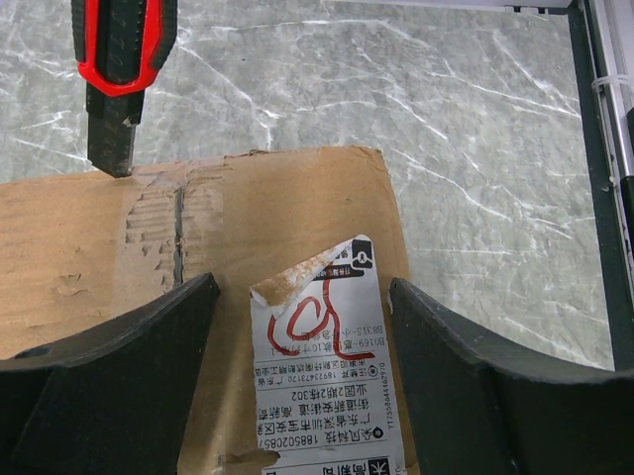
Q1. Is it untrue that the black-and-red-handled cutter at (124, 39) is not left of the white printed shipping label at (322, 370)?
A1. yes

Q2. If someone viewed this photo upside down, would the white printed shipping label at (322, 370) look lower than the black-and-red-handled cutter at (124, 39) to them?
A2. no

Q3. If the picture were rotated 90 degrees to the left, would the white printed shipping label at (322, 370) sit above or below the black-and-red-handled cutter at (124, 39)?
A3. above

